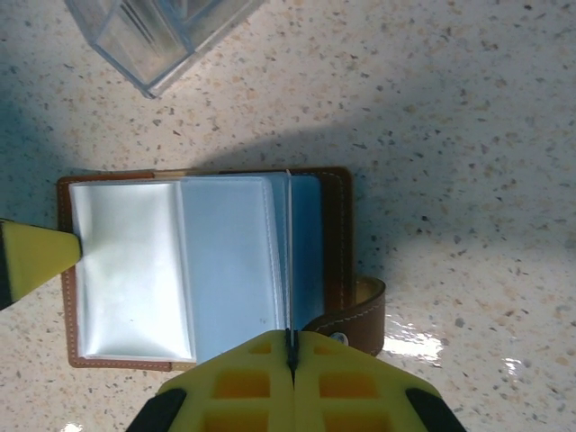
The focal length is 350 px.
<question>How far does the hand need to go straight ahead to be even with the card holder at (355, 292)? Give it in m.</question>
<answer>0.050 m more.</answer>
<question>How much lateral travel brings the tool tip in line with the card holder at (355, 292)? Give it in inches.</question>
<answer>1.0 in right, approximately.</answer>
